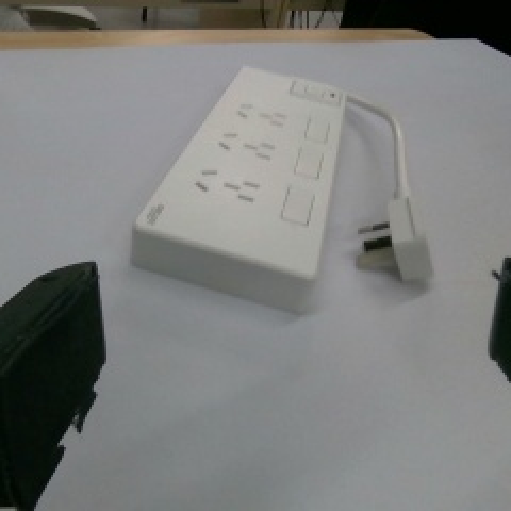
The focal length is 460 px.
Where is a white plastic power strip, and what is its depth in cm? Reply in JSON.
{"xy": [228, 226], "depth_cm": 21.6}
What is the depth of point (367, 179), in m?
0.315
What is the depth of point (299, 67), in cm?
44.4
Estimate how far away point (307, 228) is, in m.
0.226
